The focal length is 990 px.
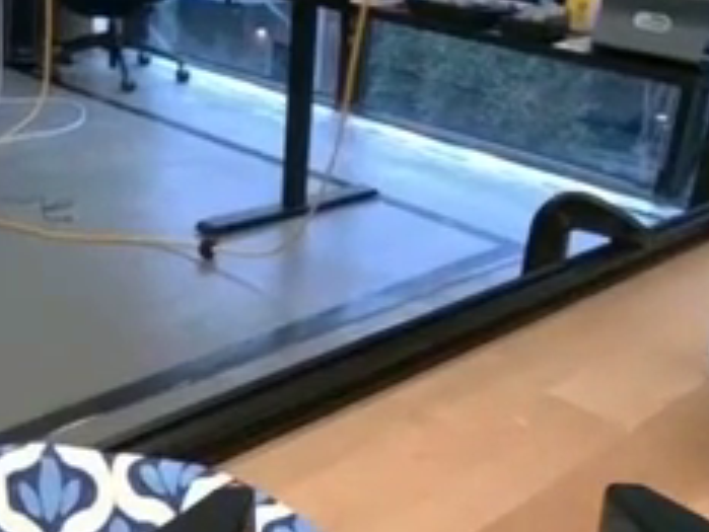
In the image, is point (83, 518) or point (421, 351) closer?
point (83, 518)

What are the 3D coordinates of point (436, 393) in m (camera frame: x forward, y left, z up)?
(0.481, -0.040, -0.063)

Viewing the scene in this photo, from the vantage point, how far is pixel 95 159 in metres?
3.555

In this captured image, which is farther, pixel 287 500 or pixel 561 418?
pixel 561 418

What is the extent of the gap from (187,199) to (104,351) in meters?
1.086

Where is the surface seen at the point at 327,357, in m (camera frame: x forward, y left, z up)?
(0.475, 0.013, -0.045)

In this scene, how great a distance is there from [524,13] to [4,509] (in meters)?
2.056

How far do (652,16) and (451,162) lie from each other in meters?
1.962

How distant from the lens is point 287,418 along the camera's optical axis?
0.438 metres

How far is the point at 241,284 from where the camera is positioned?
2.664m

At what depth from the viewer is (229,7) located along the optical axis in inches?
178.46

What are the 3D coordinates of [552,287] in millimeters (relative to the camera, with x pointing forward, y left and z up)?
(595, -118, -14)

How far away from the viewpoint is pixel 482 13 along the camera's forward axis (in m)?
2.240

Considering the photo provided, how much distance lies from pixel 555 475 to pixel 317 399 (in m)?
0.112

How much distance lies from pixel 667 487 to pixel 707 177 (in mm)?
1981

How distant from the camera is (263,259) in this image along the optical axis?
2840 mm

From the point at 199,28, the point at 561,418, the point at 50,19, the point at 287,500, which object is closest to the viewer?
the point at 287,500

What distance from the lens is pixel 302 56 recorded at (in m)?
2.962

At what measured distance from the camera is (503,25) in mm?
2196

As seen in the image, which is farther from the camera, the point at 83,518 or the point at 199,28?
the point at 199,28

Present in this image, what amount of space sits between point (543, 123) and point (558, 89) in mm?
132

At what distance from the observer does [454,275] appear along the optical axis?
2.874m

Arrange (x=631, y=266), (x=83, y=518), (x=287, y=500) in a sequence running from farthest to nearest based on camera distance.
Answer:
(x=631, y=266) > (x=287, y=500) > (x=83, y=518)
